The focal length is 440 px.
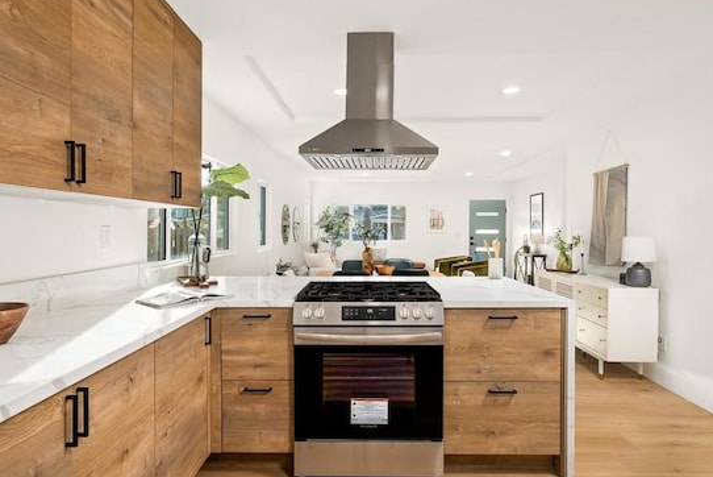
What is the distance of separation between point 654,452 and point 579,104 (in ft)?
9.66

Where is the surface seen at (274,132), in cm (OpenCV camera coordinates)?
(-96, -124, 519)

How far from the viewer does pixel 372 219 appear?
10.9 meters

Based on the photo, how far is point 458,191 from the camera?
1080 centimetres

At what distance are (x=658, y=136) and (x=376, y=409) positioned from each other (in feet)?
10.7

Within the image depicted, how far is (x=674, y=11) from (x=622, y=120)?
2.22 meters

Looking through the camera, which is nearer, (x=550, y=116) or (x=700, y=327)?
(x=700, y=327)

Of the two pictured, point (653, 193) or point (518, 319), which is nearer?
point (518, 319)

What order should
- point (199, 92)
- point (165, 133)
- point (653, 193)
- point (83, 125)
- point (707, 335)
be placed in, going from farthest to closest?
1. point (653, 193)
2. point (707, 335)
3. point (199, 92)
4. point (165, 133)
5. point (83, 125)

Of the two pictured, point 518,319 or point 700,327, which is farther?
point 700,327

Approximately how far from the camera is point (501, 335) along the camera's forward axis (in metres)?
2.16

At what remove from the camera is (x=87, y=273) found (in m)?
2.12

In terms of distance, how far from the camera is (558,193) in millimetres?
7596

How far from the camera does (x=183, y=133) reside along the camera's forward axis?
2.34m

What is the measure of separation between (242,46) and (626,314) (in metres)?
3.44

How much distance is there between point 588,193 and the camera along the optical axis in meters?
4.87

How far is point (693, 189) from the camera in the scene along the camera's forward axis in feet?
10.5

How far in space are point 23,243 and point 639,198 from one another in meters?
4.36

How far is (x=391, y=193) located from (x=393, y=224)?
775 mm

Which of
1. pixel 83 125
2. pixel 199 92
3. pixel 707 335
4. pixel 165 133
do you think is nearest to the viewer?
pixel 83 125

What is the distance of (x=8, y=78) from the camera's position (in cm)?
121

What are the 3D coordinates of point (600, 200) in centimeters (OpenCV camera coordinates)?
(250, -39, 453)

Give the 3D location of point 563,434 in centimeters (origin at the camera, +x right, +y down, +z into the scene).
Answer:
(101, 95, 217)
